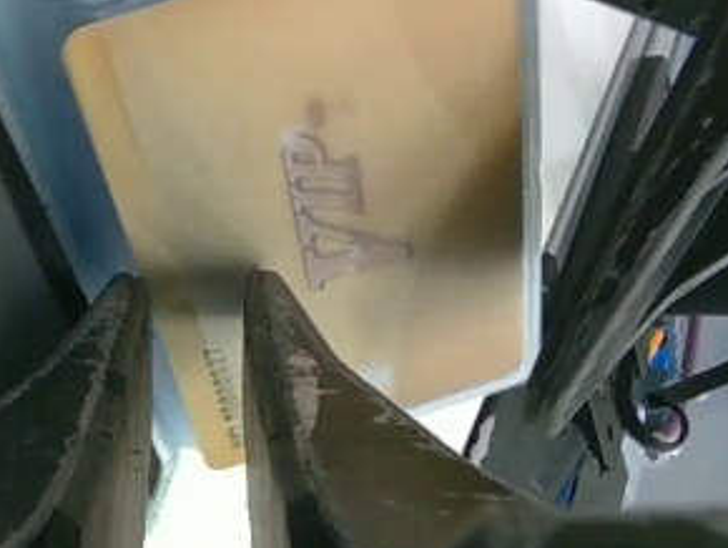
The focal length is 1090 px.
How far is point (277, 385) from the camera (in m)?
0.101
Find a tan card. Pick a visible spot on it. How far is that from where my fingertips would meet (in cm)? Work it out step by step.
Where the fingertips would meet: at (196, 297), depth ≈ 14.9 cm
Tan card: at (299, 96), depth ≈ 13.5 cm
Ahead = object depth - fingertip depth = 13.5 - 14.9 = -1.4 cm
Right of the fingertips ≈ 1.3 cm
Down from the fingertips ≈ -2.7 cm
Straight-line distance = √(ahead² + right² + down²) = √((-1.4)² + 1.3² + (-2.7)²) = 3.3 cm
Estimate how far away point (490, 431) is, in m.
0.312
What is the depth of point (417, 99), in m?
0.140
